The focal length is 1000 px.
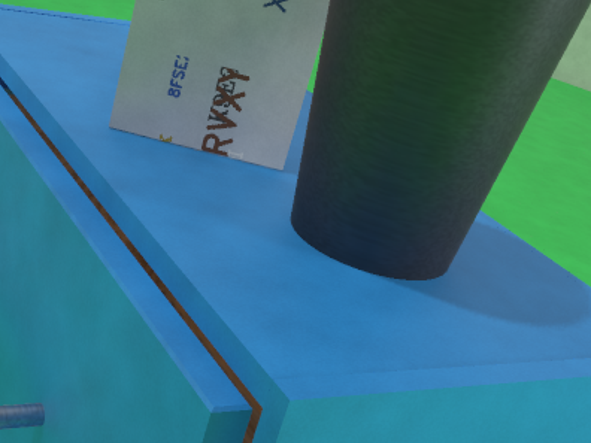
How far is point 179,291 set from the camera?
0.280 metres

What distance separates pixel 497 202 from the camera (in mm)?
2078

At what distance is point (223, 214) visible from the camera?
326 millimetres

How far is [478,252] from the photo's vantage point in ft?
1.178

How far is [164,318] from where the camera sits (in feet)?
0.899

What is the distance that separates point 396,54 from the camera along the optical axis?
28.6 centimetres

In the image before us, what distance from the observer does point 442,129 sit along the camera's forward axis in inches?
11.50

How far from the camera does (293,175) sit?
1.248 ft
